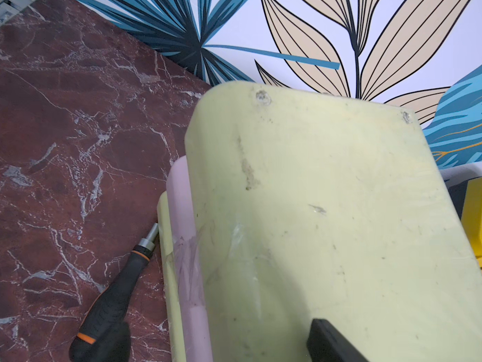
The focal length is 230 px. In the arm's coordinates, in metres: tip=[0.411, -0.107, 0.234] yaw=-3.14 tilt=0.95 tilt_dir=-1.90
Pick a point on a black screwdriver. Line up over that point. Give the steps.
Black screwdriver: at (116, 289)
Where the gripper would land: (210, 328)
Gap right in the image ≈ -0.034 m
Gap up in the image ≈ 0.023 m
Image right, in the arm's axes = (cos(yaw), sin(yaw)) = (cos(-3.14), sin(-3.14)) = (-1.000, -0.002)
Image up, in the arm's axes = (-sin(yaw), cos(yaw)) = (0.002, -1.000)
Move = gap right * image right + gap up * image up = -0.034 * (-1.000, -0.002) + 0.023 * (0.002, -1.000) = (0.034, -0.023) m
Target = tip + move = (0.411, -0.107) + (0.034, -0.023) = (0.445, -0.130) m
Length of the move = sqrt(0.034^2 + (-0.023)^2) = 0.041 m
Already lined up (within 0.02 m)? 0.041 >= 0.02, so no
